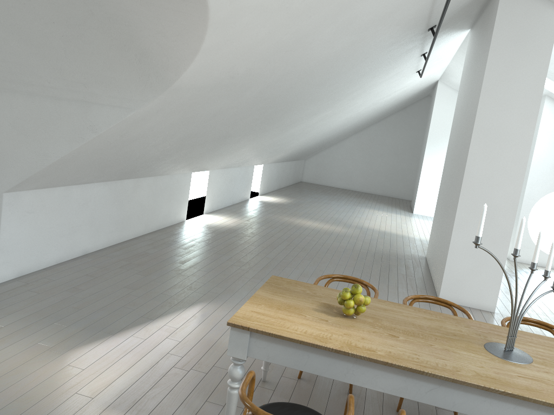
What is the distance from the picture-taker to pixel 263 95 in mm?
5781

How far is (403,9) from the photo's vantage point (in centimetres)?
513

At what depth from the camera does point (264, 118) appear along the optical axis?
7148mm

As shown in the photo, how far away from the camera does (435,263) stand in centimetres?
731

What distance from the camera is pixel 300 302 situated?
3.12 meters

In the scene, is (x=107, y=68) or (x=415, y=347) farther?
(x=107, y=68)

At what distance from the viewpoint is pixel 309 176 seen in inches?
780

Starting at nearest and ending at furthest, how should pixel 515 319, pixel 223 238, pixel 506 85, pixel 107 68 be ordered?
pixel 515 319
pixel 107 68
pixel 506 85
pixel 223 238

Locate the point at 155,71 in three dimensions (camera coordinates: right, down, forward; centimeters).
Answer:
(-98, -98, 385)

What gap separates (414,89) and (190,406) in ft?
40.5

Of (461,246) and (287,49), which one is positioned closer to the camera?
(287,49)

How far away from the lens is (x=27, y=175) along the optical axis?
4.46 metres

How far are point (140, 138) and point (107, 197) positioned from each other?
5.23 ft

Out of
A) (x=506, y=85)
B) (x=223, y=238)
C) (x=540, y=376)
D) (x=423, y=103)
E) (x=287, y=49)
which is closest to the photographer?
(x=540, y=376)

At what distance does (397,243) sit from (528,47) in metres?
4.90

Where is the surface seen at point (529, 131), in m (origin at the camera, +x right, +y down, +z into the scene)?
(3.11, -0.76, 5.91)

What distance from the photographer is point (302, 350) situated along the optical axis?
260 centimetres

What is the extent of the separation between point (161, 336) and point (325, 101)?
5.45 m

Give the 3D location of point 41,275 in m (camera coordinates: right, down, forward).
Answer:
(-2.49, 0.87, 5.08)

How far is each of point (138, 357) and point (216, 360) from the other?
60 centimetres

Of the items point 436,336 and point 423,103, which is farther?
point 423,103

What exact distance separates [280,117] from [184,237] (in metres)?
2.46

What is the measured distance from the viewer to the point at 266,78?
510cm
